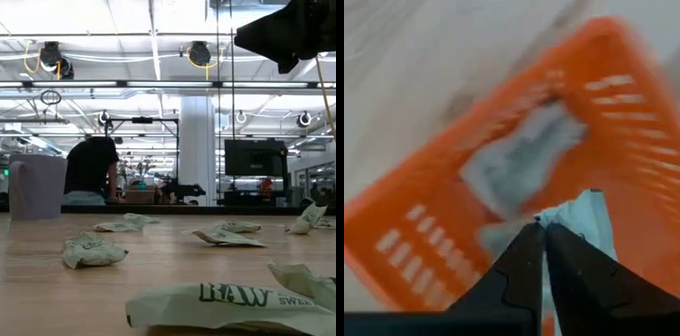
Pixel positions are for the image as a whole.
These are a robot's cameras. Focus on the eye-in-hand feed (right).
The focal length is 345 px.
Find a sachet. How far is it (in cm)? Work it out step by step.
Position in the image: (522, 165)
Endpoints: (482, 202), (562, 103)
Apparent size = √((562 - 482)² + (202 - 103)²) = 127 px
Physical size ≈ 5.7 cm
Depth = focal length × physical size / apparent size = 345 × 5.7 / 127 = 15.5 cm
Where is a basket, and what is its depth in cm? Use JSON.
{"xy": [432, 240], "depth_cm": 15.4}
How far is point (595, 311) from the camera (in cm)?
6.5
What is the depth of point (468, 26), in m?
0.144
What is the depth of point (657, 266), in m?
0.166
